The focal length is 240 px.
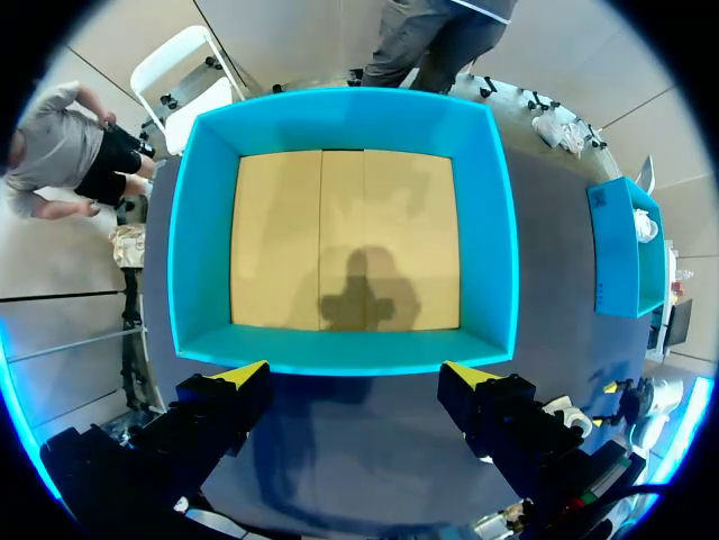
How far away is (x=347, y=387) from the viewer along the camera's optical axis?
1.123 ft

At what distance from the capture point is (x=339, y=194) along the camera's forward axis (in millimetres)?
337

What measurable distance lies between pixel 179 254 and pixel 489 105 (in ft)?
6.019

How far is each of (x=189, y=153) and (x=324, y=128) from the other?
18.1cm

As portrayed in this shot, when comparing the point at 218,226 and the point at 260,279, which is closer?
the point at 218,226

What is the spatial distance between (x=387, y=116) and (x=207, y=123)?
0.238 metres

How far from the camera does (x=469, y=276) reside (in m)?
0.311

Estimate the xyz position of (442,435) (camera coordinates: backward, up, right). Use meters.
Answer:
(-0.344, -0.294, 0.156)

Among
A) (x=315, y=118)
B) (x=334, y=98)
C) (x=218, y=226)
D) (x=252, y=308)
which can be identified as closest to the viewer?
(x=334, y=98)

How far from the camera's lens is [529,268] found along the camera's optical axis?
1.137 feet

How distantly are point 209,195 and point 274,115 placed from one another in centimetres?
13.7

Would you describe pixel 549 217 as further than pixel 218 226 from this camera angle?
Yes

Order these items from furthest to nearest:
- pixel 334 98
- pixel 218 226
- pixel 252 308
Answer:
pixel 252 308, pixel 218 226, pixel 334 98

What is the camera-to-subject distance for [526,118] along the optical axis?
1.128 meters

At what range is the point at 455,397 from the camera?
8.5 centimetres

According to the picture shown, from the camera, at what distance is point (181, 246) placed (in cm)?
21.5

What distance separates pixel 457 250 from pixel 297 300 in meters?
0.252

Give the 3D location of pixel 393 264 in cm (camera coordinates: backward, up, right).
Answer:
(-33.8, 1.5, 5.3)

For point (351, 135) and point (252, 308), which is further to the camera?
point (252, 308)

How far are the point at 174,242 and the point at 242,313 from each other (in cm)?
16.4

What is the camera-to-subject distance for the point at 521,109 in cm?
113.0

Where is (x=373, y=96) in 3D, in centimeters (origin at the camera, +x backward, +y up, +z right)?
(-21.1, 20.1, 1.8)

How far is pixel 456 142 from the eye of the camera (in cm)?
28.9
